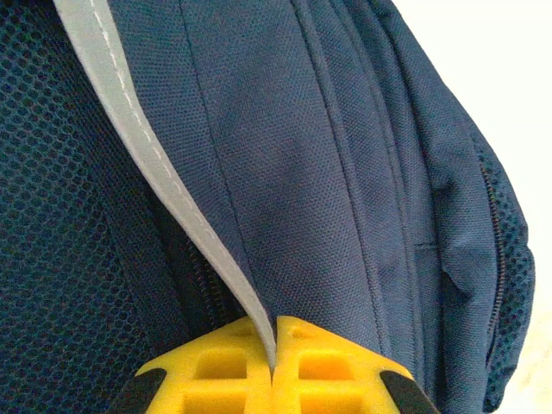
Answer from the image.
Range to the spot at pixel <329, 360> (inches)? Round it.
Approx. 3 inches
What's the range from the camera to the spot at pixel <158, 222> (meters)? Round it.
Approx. 0.09 meters
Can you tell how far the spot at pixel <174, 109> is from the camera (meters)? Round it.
Approx. 0.08 meters
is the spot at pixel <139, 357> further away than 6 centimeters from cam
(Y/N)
Y
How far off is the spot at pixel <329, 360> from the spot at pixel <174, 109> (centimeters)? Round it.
Approx. 7 centimeters
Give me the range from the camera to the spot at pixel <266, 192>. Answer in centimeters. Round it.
Approx. 9 centimeters
